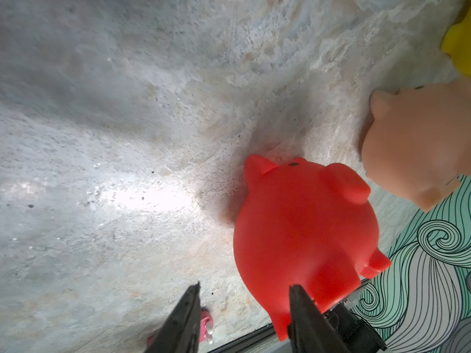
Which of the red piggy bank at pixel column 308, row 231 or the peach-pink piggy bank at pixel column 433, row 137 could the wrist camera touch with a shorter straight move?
the red piggy bank
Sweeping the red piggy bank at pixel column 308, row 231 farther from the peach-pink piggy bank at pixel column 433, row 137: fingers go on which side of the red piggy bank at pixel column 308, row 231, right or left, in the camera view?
right
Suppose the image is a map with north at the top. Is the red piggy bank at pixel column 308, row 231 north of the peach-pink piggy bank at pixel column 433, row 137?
no
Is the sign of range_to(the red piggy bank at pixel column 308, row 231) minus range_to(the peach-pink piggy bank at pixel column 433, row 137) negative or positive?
negative
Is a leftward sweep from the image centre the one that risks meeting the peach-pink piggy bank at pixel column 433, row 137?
no
